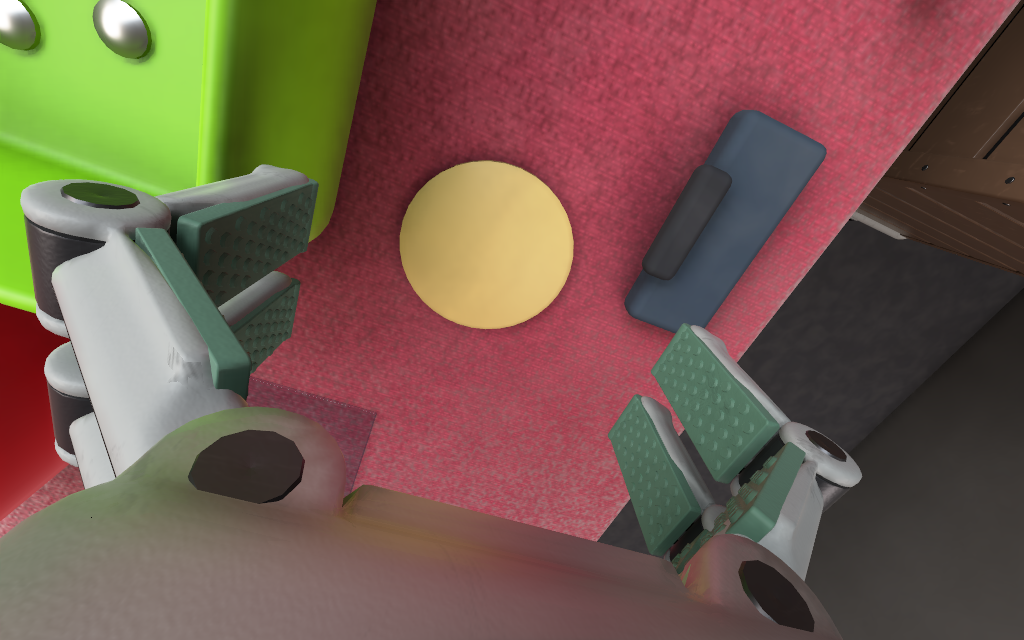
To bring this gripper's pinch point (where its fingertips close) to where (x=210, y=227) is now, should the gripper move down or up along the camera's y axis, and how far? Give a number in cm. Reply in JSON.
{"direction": "up", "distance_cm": 1.8}

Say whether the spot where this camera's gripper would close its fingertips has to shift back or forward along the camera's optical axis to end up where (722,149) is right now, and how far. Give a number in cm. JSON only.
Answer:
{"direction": "forward", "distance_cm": 7.5}

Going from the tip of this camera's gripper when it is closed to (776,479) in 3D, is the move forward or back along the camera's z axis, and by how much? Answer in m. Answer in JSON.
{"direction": "back", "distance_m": 0.059}

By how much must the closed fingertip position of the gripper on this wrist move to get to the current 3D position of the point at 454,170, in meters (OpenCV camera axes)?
(-0.022, -0.081, 0.085)

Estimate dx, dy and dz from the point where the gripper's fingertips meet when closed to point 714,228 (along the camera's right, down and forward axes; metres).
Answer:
(0.115, -0.051, 0.088)

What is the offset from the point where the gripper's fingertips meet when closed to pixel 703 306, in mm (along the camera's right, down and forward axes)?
(119, -10, 109)

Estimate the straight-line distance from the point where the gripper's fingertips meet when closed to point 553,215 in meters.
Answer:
0.117

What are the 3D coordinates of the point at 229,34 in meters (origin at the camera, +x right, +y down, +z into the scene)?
(-0.070, -0.070, 0.101)

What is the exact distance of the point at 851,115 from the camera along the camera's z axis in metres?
0.211

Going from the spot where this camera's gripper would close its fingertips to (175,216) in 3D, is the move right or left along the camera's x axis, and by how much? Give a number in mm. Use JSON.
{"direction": "left", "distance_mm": 51}

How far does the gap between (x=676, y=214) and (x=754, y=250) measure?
0.054 metres

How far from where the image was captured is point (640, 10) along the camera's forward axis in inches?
7.43

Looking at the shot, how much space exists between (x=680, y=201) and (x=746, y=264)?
5.8 cm

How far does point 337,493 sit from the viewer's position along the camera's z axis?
0.036 metres

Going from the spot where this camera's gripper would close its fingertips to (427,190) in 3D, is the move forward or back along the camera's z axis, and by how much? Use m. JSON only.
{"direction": "forward", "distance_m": 0.088}

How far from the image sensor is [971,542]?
41.72 inches

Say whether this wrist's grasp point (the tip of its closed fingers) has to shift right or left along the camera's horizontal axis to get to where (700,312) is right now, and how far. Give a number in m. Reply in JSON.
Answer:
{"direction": "right", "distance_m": 0.118}

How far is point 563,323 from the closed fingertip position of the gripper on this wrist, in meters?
0.141

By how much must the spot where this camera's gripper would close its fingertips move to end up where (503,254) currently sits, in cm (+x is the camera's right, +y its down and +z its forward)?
(0.3, -4.0, 10.6)

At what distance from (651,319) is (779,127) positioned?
4.42 inches
